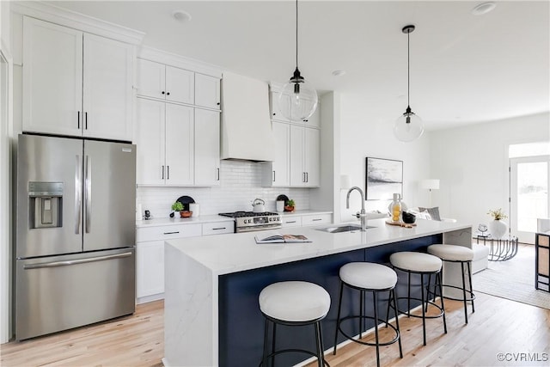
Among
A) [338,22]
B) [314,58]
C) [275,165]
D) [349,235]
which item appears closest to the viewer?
[349,235]

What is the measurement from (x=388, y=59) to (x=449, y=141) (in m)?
5.29

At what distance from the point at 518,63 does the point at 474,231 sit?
15.7 ft

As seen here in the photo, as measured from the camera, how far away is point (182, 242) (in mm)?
1981

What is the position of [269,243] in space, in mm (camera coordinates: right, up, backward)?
(-39, -420, -1978)

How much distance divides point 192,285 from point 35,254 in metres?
1.70

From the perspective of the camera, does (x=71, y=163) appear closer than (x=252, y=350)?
No

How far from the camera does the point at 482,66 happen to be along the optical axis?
145 inches

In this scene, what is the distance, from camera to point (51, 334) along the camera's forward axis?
96.3 inches

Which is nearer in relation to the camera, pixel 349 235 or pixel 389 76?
pixel 349 235

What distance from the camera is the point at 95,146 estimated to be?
262 centimetres

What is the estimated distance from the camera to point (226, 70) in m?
3.83

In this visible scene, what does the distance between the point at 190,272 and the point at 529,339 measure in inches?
112

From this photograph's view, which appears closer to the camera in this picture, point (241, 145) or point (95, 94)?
point (95, 94)

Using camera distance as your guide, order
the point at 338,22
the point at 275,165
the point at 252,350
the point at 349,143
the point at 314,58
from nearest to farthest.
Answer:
the point at 252,350, the point at 338,22, the point at 314,58, the point at 275,165, the point at 349,143

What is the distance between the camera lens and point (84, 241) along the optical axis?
256 cm

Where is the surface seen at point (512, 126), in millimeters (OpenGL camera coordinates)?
(5439, 1298, -6484)

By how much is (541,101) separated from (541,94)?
0.59 meters

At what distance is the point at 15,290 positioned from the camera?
2357 mm

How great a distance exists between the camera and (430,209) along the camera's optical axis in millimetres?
6293

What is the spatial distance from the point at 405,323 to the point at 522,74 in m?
3.80

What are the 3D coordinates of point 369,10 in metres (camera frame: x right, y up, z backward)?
(0.84, 1.54, -2.52)

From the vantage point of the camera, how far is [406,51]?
3.29 metres
